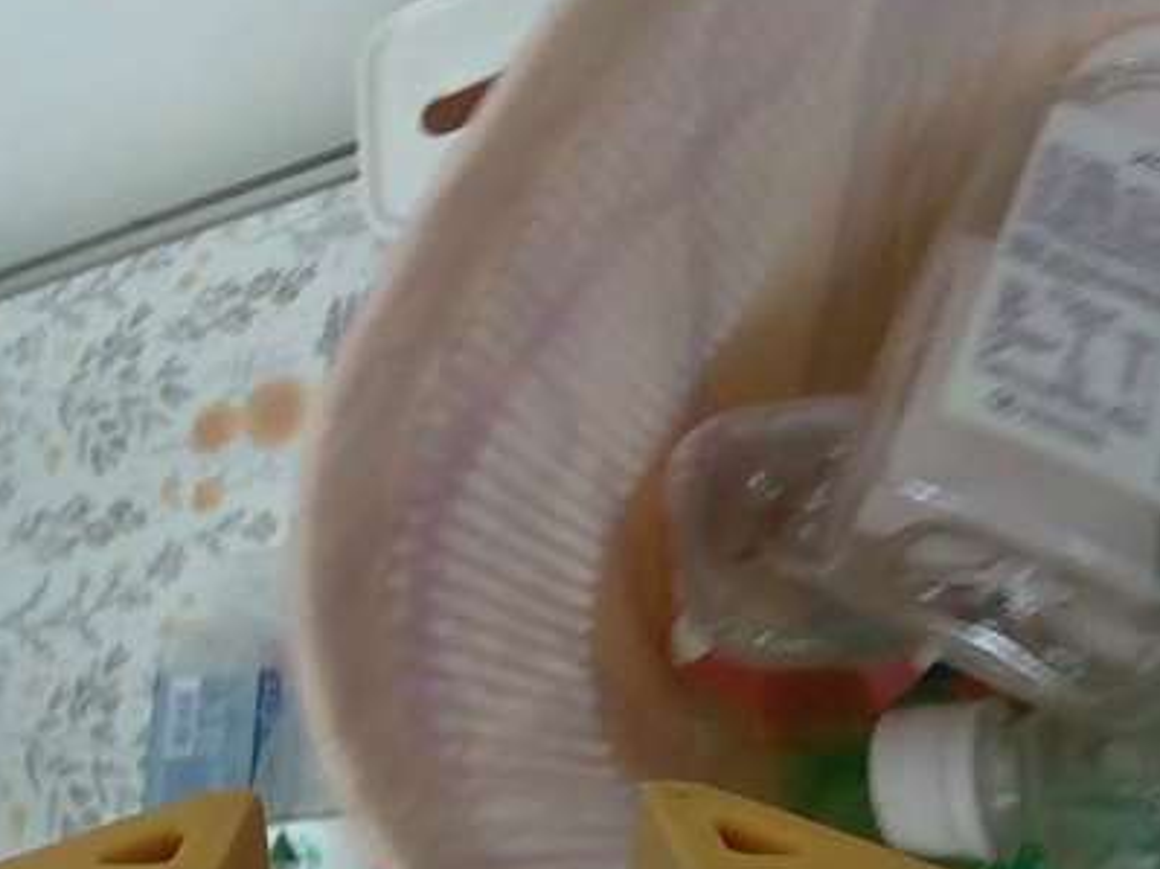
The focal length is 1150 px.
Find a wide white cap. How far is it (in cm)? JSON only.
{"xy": [925, 777], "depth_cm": 21.6}
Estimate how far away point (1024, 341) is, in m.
0.192
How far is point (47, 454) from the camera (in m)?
0.676
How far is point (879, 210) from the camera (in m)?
0.265
